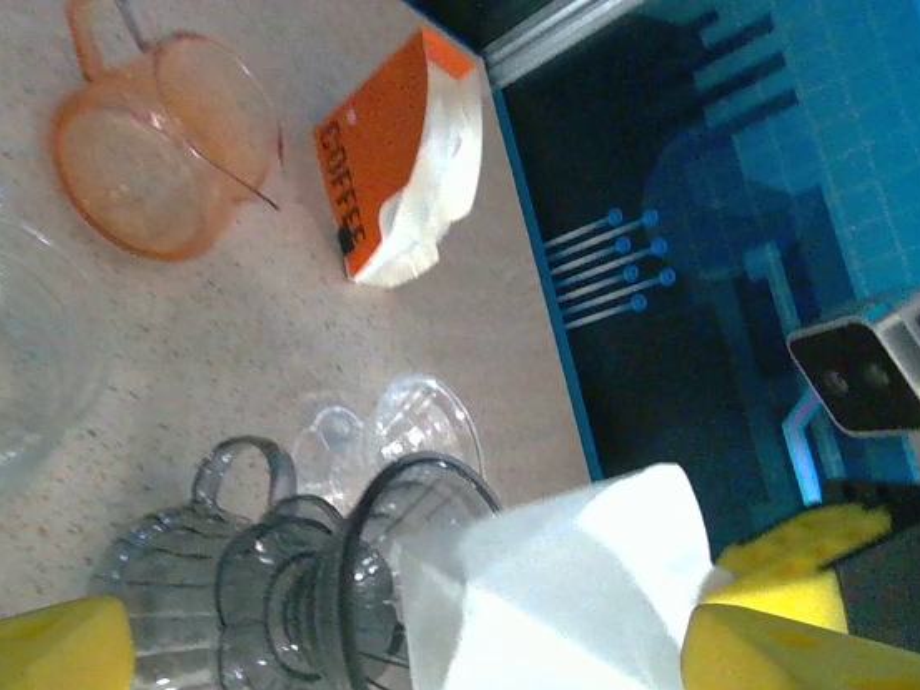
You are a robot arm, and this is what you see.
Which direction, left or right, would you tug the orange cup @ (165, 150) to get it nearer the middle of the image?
right
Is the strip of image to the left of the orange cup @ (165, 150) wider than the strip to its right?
no
